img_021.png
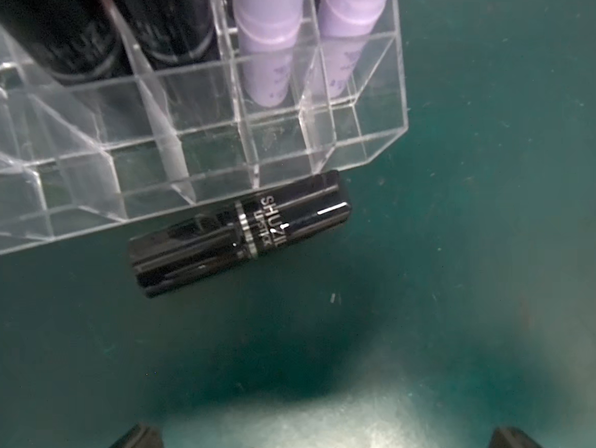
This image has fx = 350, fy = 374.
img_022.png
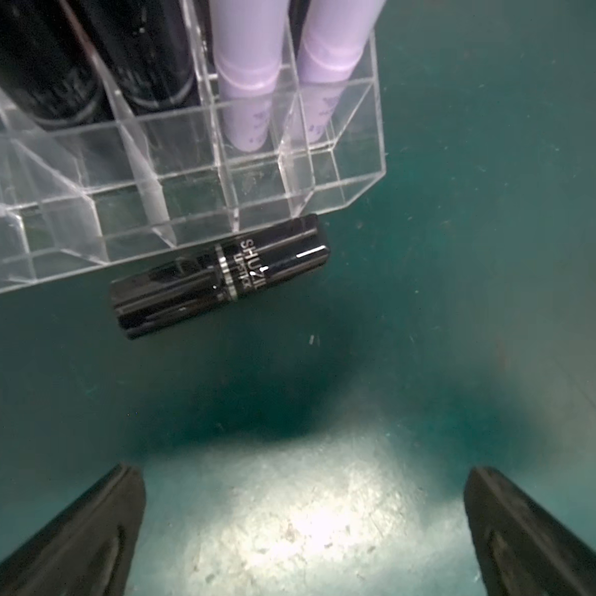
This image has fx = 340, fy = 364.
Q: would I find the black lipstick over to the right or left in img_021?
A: left
